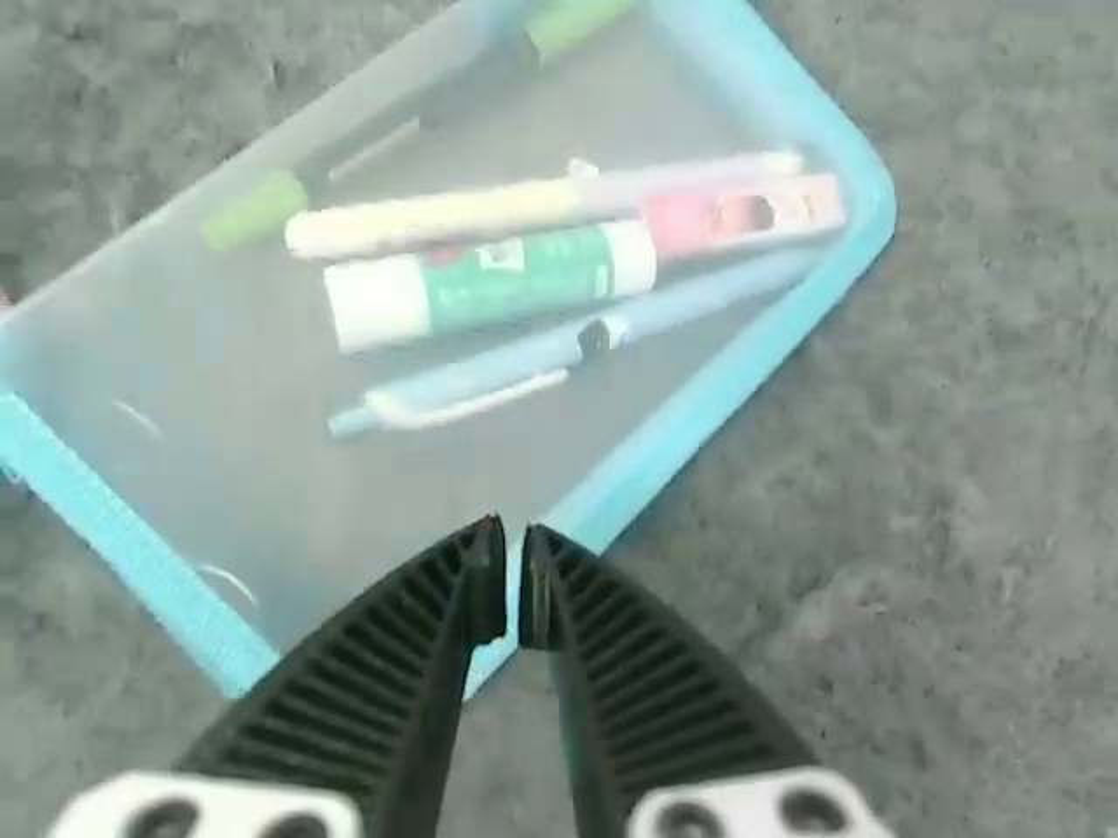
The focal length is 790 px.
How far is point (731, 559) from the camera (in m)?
0.209
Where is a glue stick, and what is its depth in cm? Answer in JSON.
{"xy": [491, 288], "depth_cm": 20.6}
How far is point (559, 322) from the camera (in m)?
0.215
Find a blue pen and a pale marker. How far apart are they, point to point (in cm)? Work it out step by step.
Blue pen: pixel (577, 341), depth ≈ 21.5 cm
Pale marker: pixel (456, 213), depth ≈ 21.3 cm
Difference across the image ≈ 4.7 cm
Depth difference = 21.5 − 21.3 = 0.2 cm
Total distance = √(difference across the image² + depth difference²) = √(4.7² + 0.2²) = 4.7 cm
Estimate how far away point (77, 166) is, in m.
0.201
